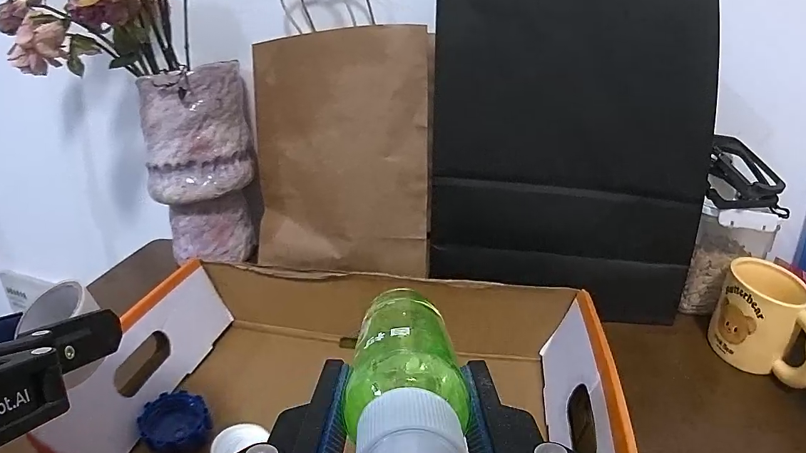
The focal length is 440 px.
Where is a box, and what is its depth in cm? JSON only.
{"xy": [252, 337], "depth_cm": 36.9}
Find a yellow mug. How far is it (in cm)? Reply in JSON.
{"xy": [762, 308], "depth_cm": 27.7}
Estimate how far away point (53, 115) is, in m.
0.568
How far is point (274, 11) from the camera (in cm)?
44.0
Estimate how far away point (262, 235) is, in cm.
50.1
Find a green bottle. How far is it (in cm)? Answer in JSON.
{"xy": [402, 344], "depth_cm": 11.2}
